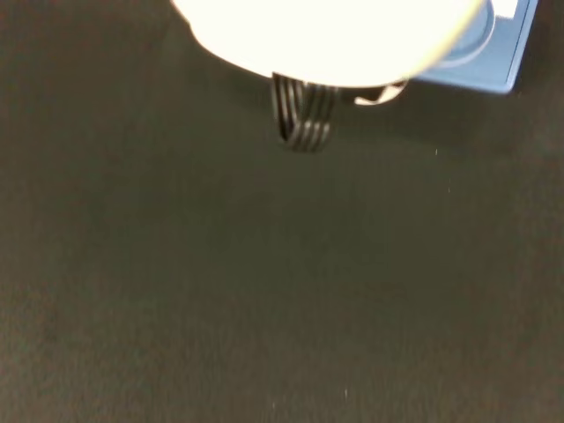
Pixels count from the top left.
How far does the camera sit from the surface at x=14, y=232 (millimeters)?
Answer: 315 mm.
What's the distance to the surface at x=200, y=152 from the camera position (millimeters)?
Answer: I'd say 310 mm.
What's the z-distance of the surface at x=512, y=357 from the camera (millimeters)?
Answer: Approximately 277 mm.
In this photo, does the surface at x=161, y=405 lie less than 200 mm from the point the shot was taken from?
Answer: no
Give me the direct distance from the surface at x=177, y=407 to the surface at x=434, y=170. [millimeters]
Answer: That's roughly 189 mm.
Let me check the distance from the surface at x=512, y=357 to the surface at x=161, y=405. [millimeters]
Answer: Roughly 185 mm in a straight line.
